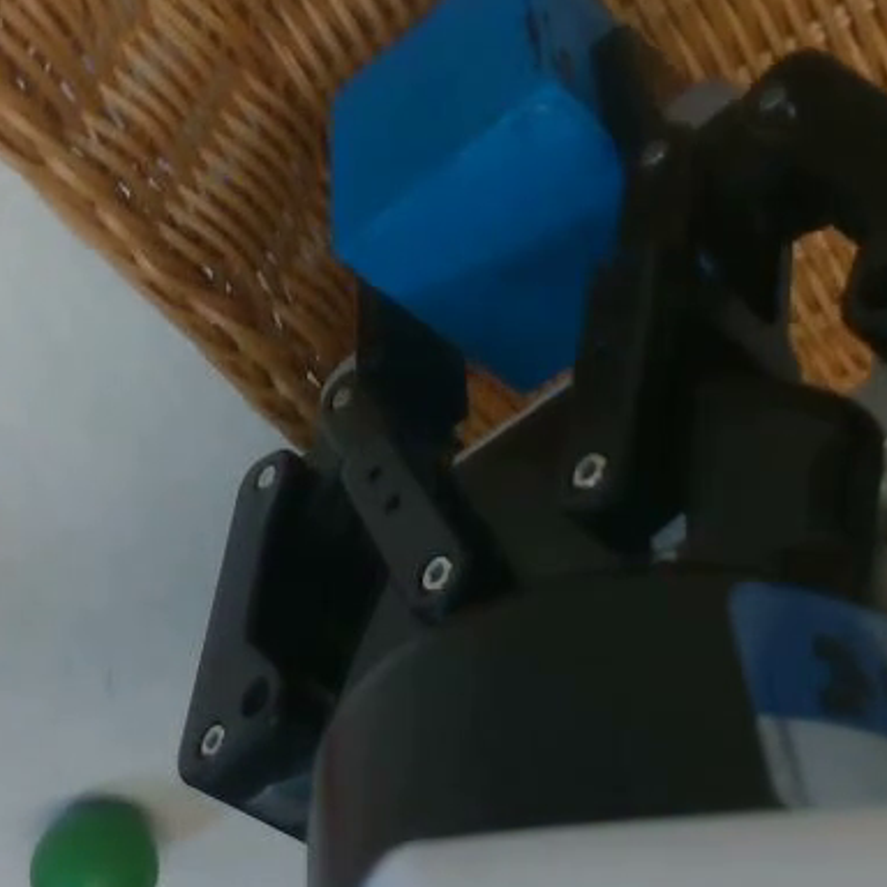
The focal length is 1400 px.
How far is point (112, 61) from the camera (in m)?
0.268
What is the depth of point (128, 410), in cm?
37.7
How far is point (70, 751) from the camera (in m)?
0.484
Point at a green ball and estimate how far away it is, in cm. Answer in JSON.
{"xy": [93, 867], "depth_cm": 47.6}
